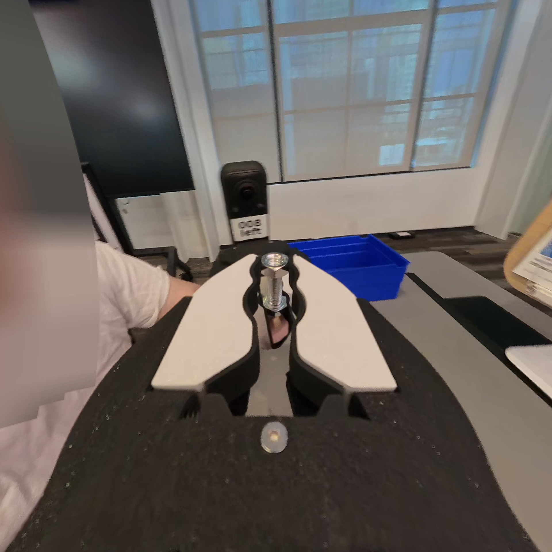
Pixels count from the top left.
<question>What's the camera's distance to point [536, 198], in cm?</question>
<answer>259.7 centimetres</answer>
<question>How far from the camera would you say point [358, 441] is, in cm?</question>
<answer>4.8 centimetres</answer>
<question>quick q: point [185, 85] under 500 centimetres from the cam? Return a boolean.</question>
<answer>true</answer>
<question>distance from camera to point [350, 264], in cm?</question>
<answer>73.0 centimetres</answer>
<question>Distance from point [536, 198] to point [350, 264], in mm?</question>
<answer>3373 millimetres</answer>
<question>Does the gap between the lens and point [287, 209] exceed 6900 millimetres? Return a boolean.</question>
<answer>false</answer>
